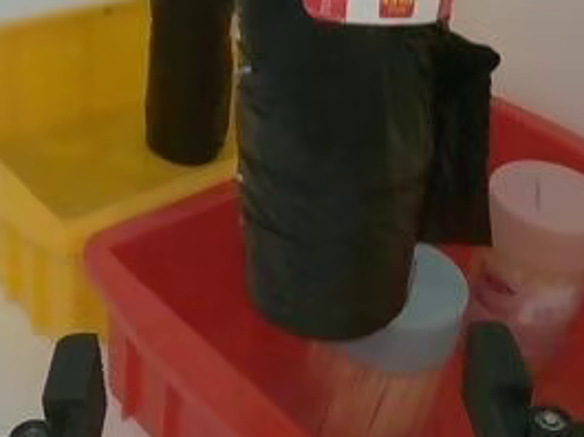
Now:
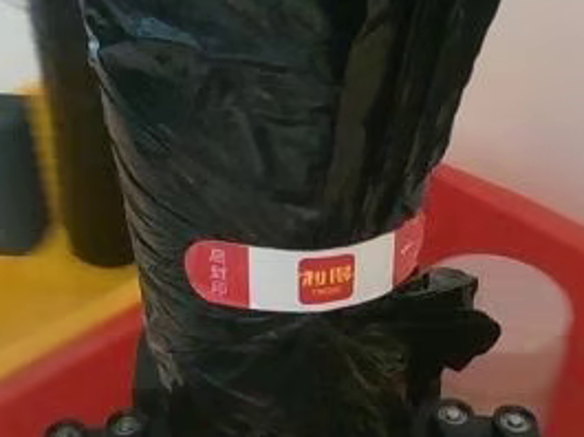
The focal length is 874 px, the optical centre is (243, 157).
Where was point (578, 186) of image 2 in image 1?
out of view
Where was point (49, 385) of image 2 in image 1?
[176, 225]
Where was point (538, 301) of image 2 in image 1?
out of view
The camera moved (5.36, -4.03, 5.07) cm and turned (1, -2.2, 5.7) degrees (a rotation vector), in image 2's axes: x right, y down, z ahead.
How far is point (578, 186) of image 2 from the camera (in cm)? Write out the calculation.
Match in image 1: out of view, so can't triangulate
Depth by eye ≈ 39.4 cm
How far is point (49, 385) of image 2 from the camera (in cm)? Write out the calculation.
Match in image 1: (176, 225)
Lens distortion: small
With the camera's turn undone = (176, 225) rotated by (-1, 2.2, -5.7) degrees = (217, 245)
Parallax in x = 217 - 49 = 168 px
Pixels from centre = 217 - 243 = -26 px
Depth = (focal length × move right - pixels from centre × move ahead) / parallax = (874 × 5.36 - (-26) × 5.07) / 168 = (4684.64 - (-131.82)) / 168 = 4816.46 / 168 = 28.7 cm
